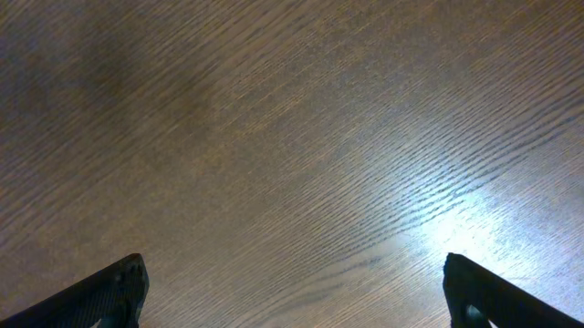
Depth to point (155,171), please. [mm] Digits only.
204
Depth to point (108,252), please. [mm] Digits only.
213
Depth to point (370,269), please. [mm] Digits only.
228
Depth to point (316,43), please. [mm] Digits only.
194
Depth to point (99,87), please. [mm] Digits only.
190
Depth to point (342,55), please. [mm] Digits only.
196
